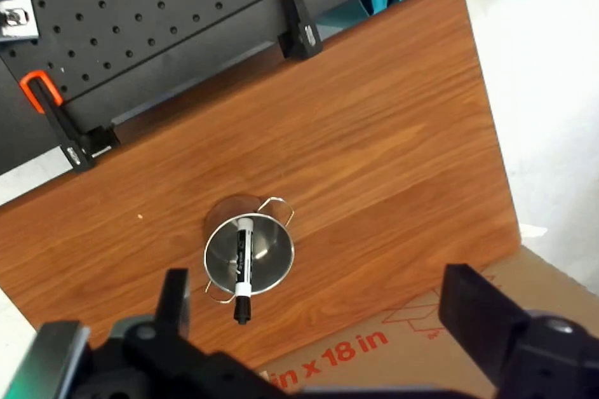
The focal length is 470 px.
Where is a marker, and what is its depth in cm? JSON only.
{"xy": [242, 269], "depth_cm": 50.2}
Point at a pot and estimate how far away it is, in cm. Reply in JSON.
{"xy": [278, 257], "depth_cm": 52.3}
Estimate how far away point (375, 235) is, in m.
0.572
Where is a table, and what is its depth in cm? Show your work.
Location: (389, 140)
Endpoints: (23, 315), (490, 109)
Apparent size = sqrt((490 - 23)^2 + (315 - 109)^2) = 510 px
Real size ≈ 59.8 cm
Distance from the camera = focal length * real size / apparent size = 470 * 59.8 / 510 = 55.1 cm
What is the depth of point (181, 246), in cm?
55.3
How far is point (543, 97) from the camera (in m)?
1.434
